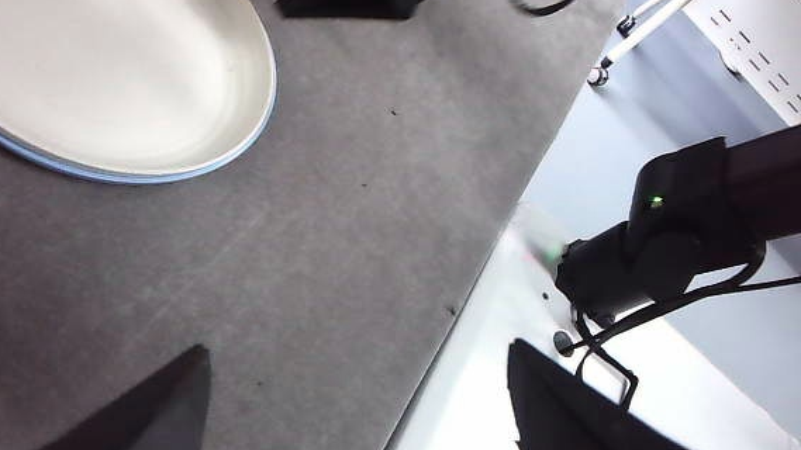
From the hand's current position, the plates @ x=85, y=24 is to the left.
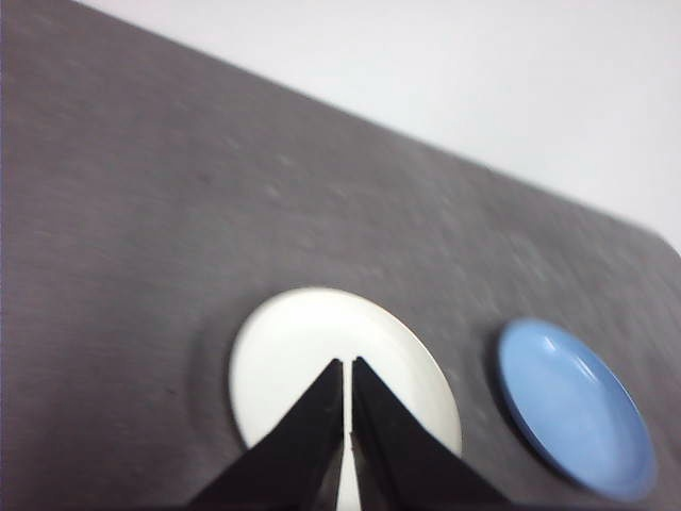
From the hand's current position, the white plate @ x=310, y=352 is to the left.
